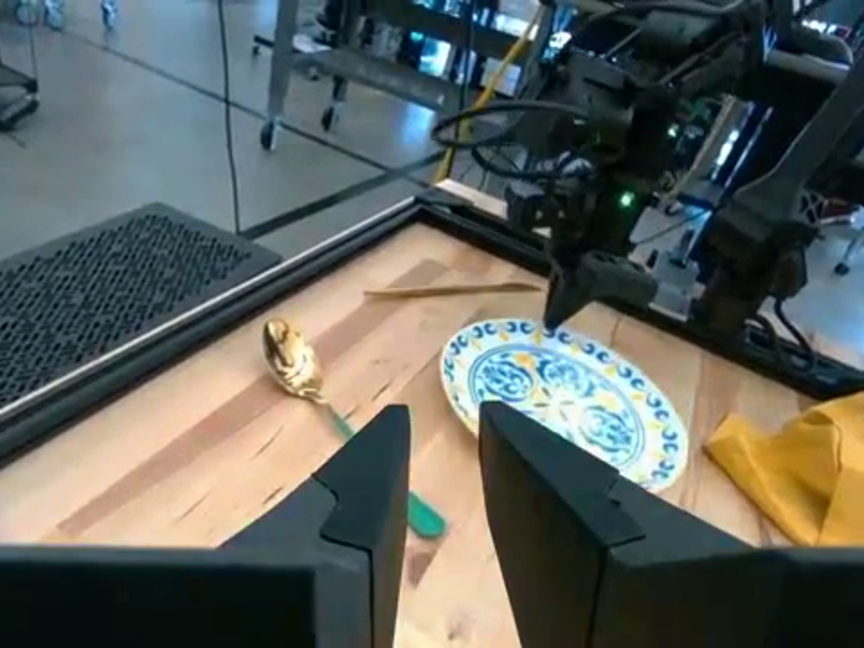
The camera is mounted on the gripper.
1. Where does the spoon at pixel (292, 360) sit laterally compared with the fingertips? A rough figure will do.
3 in to the left
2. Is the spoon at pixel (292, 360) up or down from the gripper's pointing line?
Down
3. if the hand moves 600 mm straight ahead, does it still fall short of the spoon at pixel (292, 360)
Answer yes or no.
No
